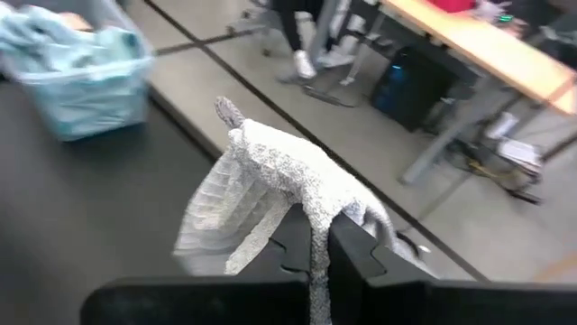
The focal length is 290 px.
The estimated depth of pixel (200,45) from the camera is 7.6ft.
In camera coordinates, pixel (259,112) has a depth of 6.6ft.
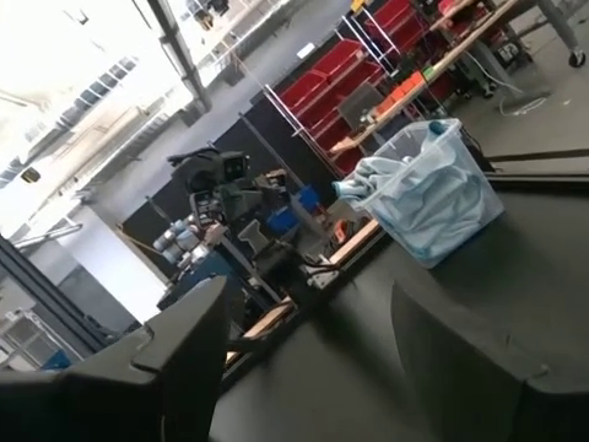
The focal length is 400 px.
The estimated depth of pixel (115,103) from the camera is 13.7ft.
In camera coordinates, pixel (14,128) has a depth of 12.1ft.
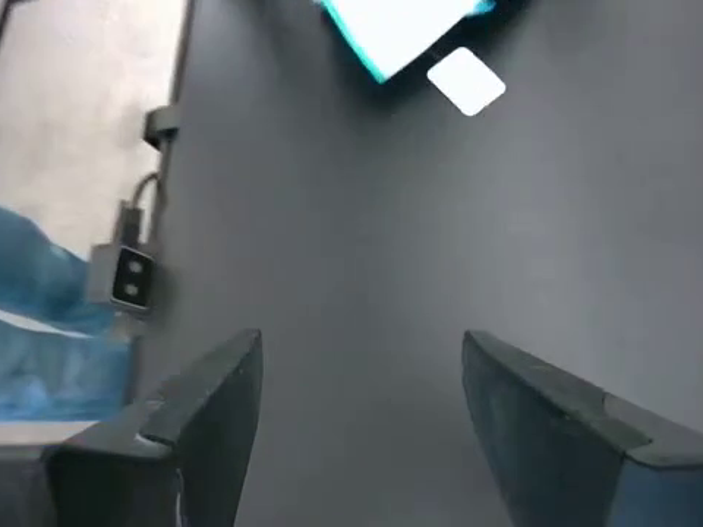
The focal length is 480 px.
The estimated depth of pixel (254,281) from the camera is 1.2ft.
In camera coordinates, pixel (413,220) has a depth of 1.1ft.
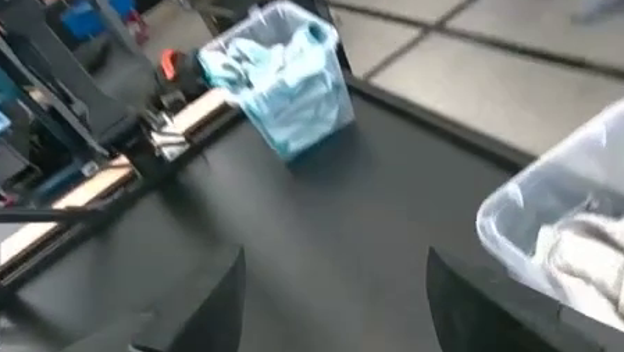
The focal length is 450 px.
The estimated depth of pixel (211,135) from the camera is 2.9ft.
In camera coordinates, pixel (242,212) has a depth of 2.3ft.
